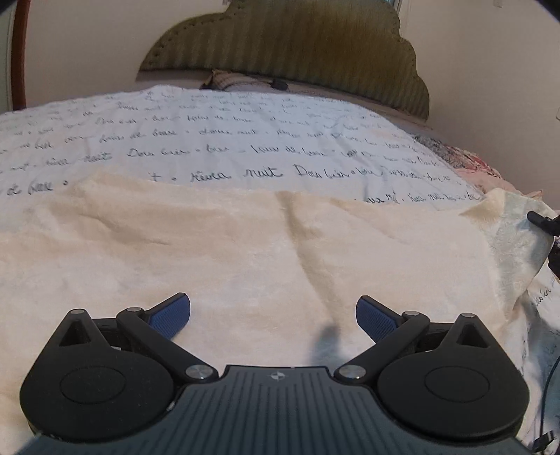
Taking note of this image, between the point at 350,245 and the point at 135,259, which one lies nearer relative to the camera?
the point at 135,259

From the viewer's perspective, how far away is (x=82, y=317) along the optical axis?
7.6 cm

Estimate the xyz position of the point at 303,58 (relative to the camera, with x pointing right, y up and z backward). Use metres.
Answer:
(0.150, 1.006, -1.242)

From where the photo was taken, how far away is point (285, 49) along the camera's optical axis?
1175mm

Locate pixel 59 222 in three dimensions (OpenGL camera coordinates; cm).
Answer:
(-17.2, 1.1, -15.5)

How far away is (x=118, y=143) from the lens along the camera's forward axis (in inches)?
11.36

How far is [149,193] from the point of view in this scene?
0.187 meters

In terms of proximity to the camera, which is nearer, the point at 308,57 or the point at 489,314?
the point at 489,314

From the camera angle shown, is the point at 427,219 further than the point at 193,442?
Yes

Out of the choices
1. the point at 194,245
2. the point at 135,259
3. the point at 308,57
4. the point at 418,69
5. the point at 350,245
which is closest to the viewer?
the point at 135,259

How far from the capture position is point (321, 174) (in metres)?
0.319

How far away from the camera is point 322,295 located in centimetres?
17.3

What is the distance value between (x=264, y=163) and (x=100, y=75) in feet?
4.340

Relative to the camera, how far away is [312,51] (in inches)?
48.12

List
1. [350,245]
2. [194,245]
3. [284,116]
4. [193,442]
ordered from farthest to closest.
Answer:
[284,116] → [350,245] → [194,245] → [193,442]

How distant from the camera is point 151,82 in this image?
42.64 inches

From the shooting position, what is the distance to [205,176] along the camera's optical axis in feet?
0.871

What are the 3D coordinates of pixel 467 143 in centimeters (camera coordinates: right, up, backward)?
(148.3, 71.7, -155.5)

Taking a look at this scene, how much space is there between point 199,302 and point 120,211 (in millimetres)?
98

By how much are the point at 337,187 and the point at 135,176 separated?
0.229 meters

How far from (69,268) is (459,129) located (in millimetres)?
2337

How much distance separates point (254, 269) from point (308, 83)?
1.518 meters

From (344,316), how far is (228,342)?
7.7 cm
